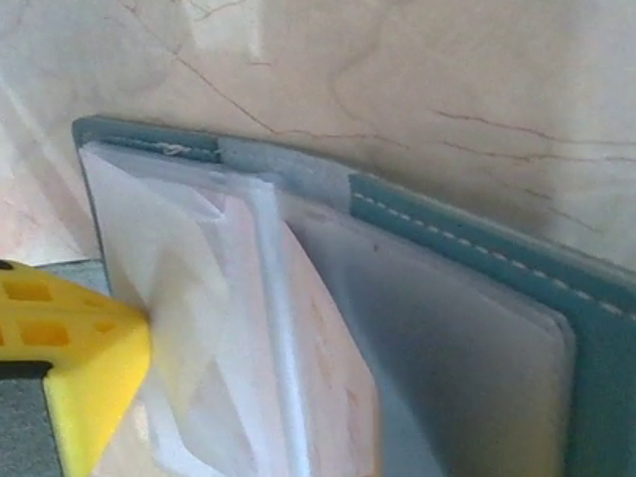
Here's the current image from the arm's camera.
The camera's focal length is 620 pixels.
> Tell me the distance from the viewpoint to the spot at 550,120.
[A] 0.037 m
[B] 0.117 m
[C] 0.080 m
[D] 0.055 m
C
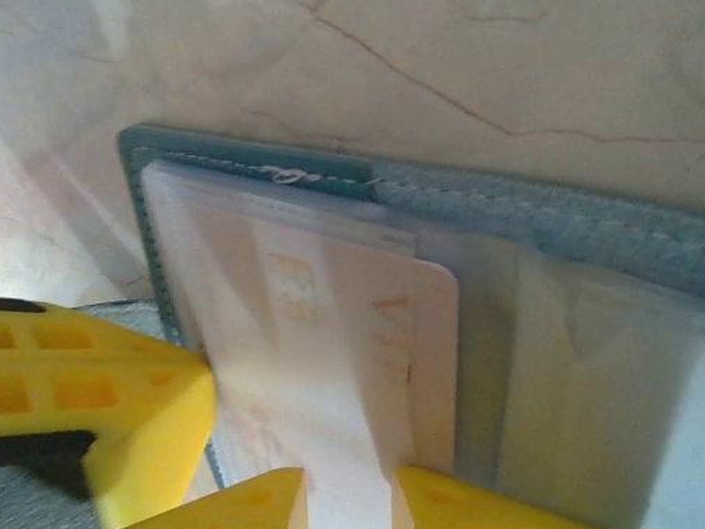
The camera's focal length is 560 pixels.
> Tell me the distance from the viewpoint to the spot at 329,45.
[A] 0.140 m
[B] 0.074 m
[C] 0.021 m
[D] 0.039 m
B
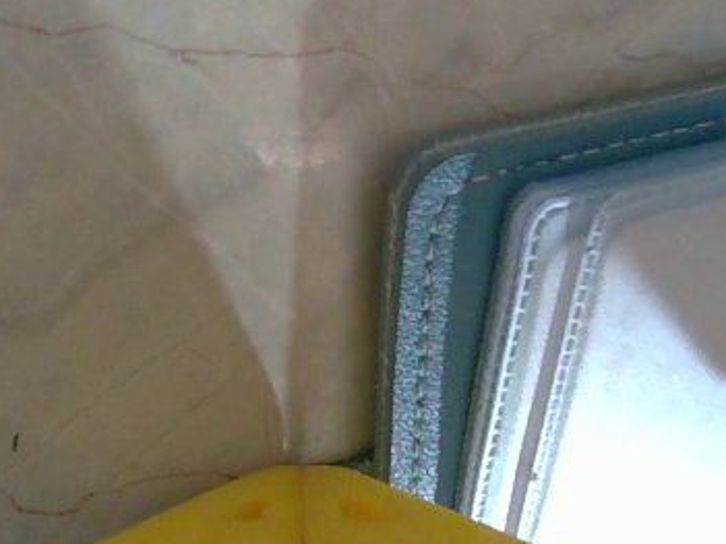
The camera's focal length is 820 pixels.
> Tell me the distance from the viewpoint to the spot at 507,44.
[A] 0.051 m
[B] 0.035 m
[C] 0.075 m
C
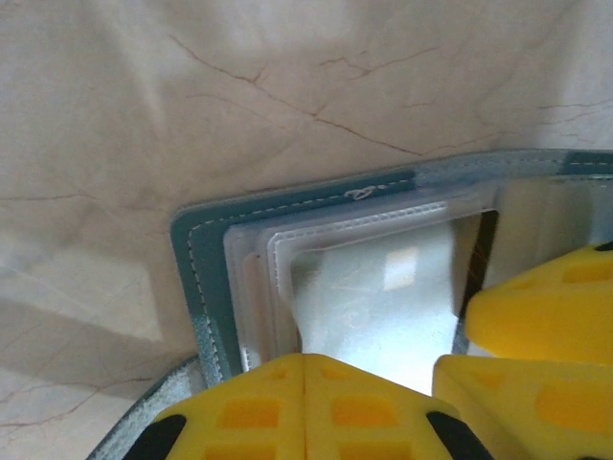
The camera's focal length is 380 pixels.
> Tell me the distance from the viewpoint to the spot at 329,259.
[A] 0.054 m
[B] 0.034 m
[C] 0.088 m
C
